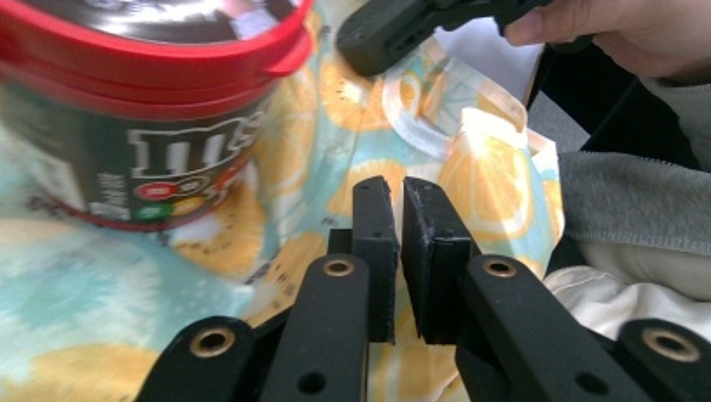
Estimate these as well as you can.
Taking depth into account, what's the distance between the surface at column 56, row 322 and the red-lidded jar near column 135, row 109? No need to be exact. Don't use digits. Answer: five centimetres
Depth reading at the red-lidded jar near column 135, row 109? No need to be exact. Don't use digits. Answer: six centimetres
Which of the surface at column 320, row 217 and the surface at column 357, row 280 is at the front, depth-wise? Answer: the surface at column 357, row 280
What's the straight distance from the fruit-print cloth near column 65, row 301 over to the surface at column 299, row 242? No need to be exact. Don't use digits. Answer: six centimetres
